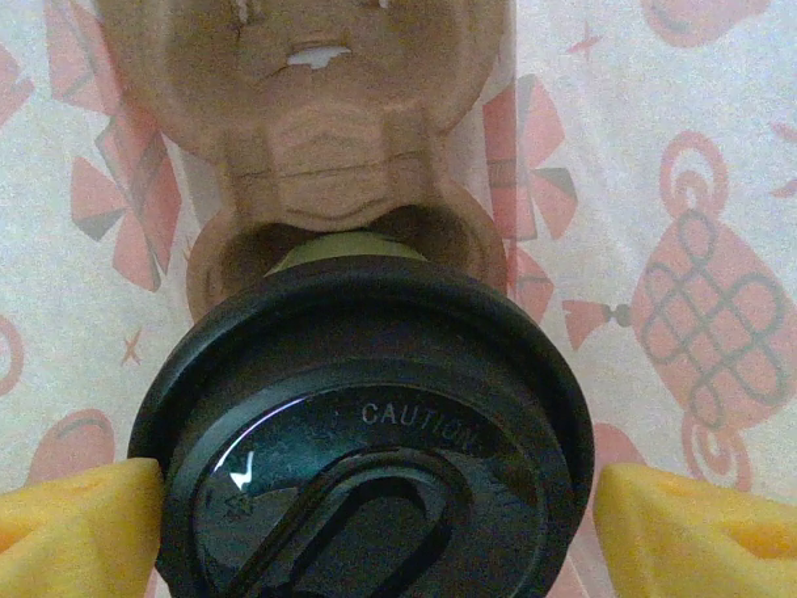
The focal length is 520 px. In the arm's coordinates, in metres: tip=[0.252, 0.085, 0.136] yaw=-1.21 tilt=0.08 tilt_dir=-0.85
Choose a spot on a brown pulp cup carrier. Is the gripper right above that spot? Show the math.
Brown pulp cup carrier: pixel (184, 30)
Spot straight below the gripper: (380, 486)
Offset right in the image ~ -0.047 m
Offset up in the image ~ 0.080 m
Image right, in the arm's axes = (cos(yaw), sin(yaw)) = (cos(-1.21), sin(-1.21)) = (0.353, -0.936)
Image up, in the arm's axes = (-sin(yaw), cos(yaw)) = (0.936, 0.353)
Move = offset right * image right + offset up * image up = -0.047 * (0.353, -0.936) + 0.080 * (0.936, 0.353) = (0.058, 0.072) m
Target = tip + move = (0.252, 0.085) + (0.058, 0.072) = (0.310, 0.157) m
Length of the move = sqrt(0.058**2 + 0.072**2) = 0.092 m
Lined up (within 0.02 m)? 0.092 >= 0.02, so no
